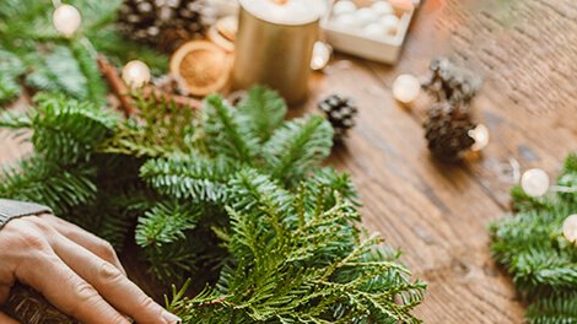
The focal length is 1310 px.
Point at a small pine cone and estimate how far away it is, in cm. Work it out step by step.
Location: (448, 130)
Opposite edges: (447, 102), (451, 161)
Size in the image = √((451 - 447)² + (161 - 102)²) = 59 px
True size ≈ 5.2 cm
Distance = focal length · true size / size in the image = 1310 · 5.2 / 59 = 115.5 cm
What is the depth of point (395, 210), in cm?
112.6
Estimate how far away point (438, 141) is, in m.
1.164
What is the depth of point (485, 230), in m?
1.121
